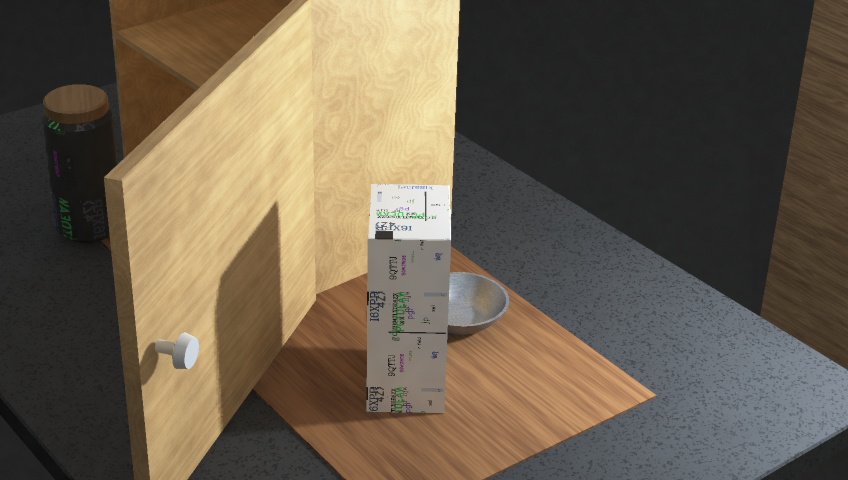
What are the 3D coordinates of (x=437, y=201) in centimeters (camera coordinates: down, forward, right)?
(-3.3, 127.6, 1.1)

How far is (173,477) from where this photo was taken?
120.8 centimetres

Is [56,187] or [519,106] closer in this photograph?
[56,187]

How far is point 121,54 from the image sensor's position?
1.618 m

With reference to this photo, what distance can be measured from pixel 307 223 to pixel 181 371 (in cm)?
25.9

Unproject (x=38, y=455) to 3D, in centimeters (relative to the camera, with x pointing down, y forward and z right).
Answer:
(18.5, 129.2, -33.0)

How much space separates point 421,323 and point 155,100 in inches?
21.62

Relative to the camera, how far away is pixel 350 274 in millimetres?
1493

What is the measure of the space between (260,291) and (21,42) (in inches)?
113.84

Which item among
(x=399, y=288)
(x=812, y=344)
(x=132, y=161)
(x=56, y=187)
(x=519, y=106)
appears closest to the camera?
(x=132, y=161)

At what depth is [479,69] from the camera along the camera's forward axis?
12.873 feet

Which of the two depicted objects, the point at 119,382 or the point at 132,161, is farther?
the point at 119,382

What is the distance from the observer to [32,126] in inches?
69.22

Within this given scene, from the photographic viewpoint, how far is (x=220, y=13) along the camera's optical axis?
1648 mm

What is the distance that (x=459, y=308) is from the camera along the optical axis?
145.1 cm

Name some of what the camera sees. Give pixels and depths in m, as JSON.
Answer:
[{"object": "box", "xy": [407, 297], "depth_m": 1.254}, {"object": "bowl", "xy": [474, 303], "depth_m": 1.456}]

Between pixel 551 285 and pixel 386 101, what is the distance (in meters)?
0.251

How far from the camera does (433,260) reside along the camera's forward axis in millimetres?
1235
